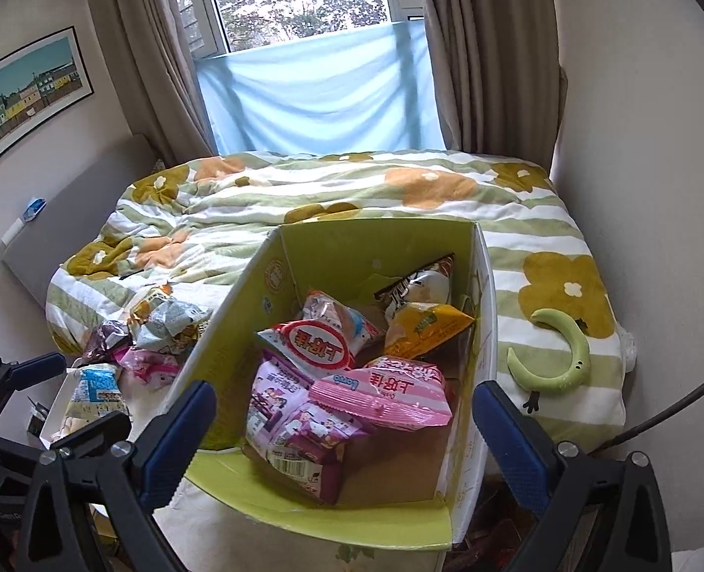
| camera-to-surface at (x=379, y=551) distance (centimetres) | 20.3 |
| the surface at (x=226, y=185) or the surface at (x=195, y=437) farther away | surface at (x=226, y=185) |
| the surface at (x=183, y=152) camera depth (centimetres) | 137.8 |
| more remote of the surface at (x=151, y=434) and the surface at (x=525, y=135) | surface at (x=525, y=135) |
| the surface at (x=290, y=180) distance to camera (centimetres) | 109.5 |
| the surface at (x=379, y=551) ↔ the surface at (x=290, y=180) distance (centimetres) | 113.4 |
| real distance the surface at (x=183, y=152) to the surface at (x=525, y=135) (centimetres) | 171.0 |
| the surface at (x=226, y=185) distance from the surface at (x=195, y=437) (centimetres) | 124.2 |
